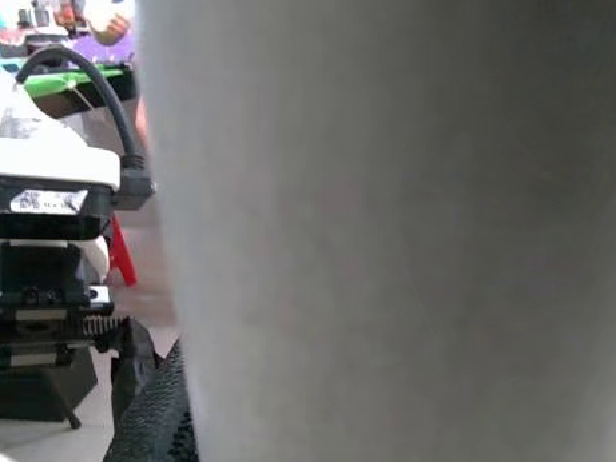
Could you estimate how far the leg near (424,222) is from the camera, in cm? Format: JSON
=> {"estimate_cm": 4.0}
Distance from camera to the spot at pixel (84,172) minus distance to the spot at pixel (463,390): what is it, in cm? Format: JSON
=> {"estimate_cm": 16.3}
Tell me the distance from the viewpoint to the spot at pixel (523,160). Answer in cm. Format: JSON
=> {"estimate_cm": 3.8}
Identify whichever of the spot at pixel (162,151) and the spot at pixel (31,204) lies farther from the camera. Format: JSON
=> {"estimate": "spot at pixel (31,204)"}
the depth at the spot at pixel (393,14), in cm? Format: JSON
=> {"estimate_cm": 3.6}
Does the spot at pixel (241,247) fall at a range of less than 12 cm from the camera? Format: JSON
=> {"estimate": true}
